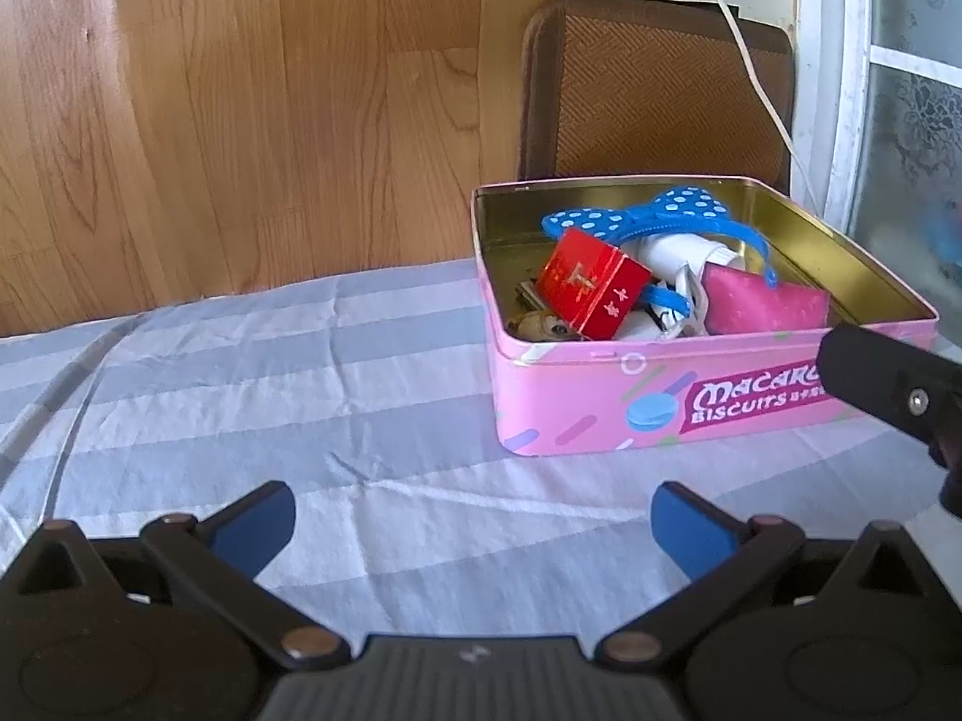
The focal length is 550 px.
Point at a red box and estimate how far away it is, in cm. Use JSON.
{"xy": [594, 287], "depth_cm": 32.0}
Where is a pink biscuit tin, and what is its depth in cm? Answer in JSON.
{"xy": [586, 408], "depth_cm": 27.3}
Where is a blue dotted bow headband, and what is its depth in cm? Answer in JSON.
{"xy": [652, 214], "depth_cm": 41.7}
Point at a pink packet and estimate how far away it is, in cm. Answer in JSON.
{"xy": [762, 306], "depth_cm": 33.4}
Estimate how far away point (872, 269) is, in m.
0.334
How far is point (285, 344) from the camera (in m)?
0.411
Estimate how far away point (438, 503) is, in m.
0.266
